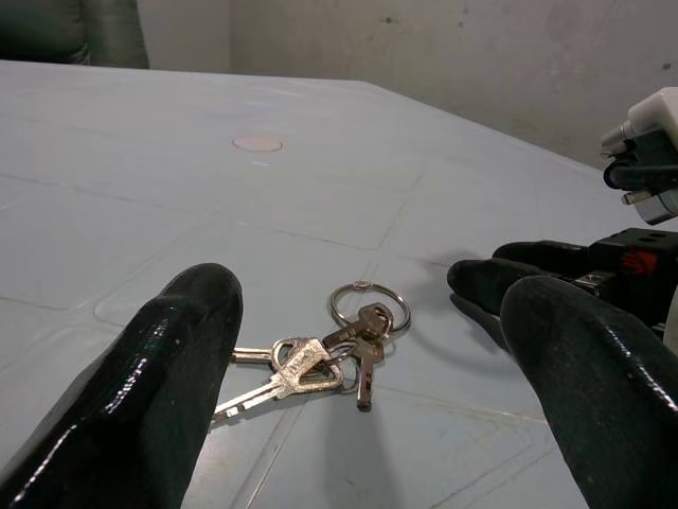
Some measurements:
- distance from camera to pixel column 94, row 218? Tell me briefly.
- It's roughly 26.7 centimeters from the lens.
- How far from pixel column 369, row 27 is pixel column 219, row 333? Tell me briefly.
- It's about 102.7 centimeters.
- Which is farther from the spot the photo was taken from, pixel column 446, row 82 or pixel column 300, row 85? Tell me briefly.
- Pixel column 446, row 82 is further away.
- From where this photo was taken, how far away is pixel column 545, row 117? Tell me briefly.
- 80.9 centimeters, roughly.
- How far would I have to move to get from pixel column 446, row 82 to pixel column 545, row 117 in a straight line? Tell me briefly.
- Approximately 20.3 centimeters.
